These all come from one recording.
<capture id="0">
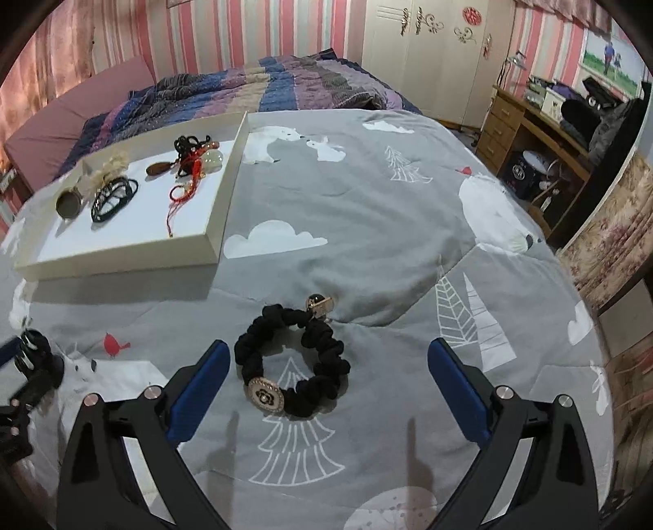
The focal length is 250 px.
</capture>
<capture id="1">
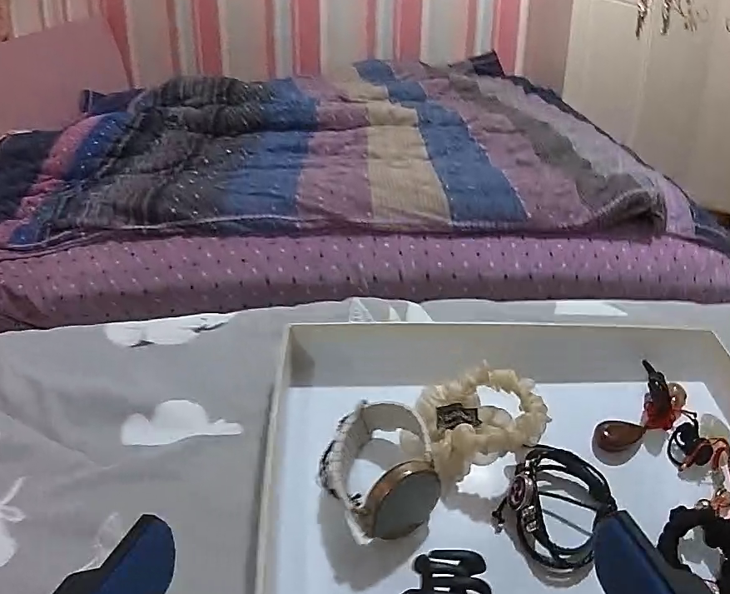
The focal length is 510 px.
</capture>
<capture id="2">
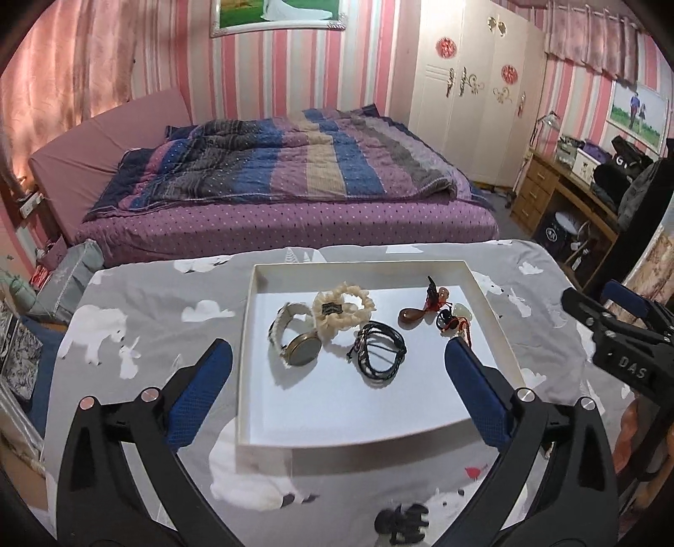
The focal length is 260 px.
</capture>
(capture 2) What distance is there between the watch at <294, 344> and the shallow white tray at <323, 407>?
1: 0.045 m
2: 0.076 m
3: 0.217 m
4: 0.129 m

2

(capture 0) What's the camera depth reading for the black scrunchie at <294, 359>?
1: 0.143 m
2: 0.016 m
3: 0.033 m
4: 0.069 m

1

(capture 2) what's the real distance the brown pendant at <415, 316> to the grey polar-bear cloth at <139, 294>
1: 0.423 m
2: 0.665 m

1

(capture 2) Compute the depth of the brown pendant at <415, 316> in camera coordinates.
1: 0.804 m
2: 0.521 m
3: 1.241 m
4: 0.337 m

4

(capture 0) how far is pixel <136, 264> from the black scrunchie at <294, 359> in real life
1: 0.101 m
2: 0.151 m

2

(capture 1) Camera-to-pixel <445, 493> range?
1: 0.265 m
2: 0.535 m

1

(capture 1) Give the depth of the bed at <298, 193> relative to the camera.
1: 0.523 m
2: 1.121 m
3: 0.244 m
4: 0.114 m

2

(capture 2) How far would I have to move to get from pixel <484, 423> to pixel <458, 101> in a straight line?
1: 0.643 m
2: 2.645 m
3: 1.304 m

2

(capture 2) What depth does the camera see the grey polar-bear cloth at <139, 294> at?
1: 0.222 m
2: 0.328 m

2

